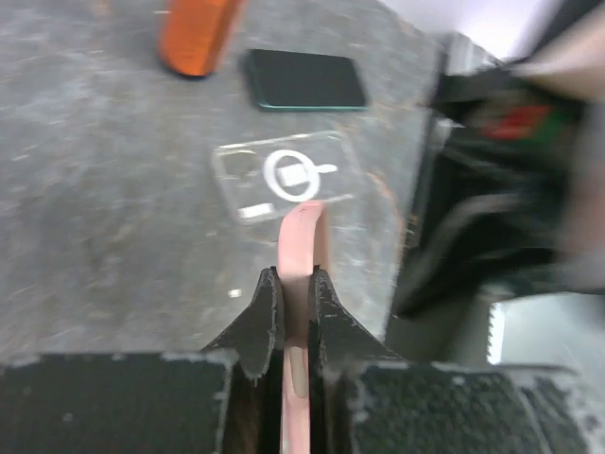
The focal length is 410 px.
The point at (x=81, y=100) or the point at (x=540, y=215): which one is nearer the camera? In this photo, of the point at (x=81, y=100) and the point at (x=540, y=215), the one closer to the camera is the point at (x=540, y=215).
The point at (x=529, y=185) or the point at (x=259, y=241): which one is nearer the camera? In this photo, of the point at (x=529, y=185) and the point at (x=259, y=241), the one closer to the camera is the point at (x=529, y=185).
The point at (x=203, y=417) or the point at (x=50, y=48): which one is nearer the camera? In this photo, of the point at (x=203, y=417) and the point at (x=50, y=48), the one closer to the camera is the point at (x=203, y=417).
